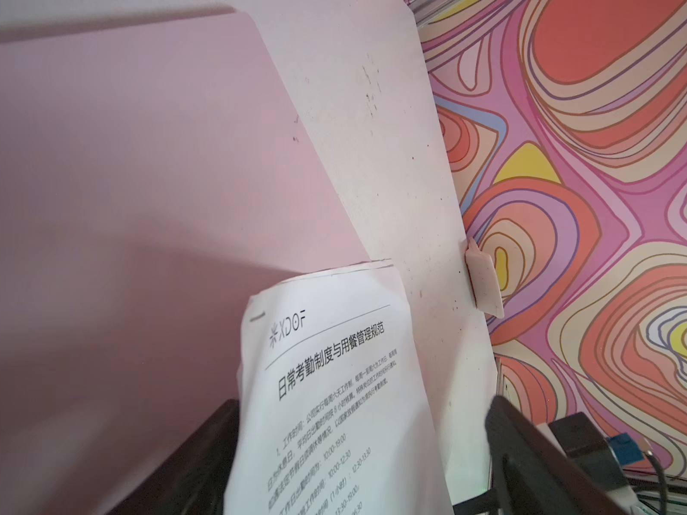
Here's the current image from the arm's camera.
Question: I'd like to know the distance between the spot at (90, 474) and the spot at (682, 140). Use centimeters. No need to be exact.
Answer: Somewhere around 74 centimeters.

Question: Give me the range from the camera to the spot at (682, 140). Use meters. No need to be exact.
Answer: Roughly 0.42 meters.

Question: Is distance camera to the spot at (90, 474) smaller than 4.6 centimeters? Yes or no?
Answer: No

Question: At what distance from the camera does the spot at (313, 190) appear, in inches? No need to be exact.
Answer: Estimated at 8 inches.

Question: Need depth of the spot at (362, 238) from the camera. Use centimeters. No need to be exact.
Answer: About 23 centimeters from the camera.

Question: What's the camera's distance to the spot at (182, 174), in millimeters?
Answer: Looks like 122 millimeters.

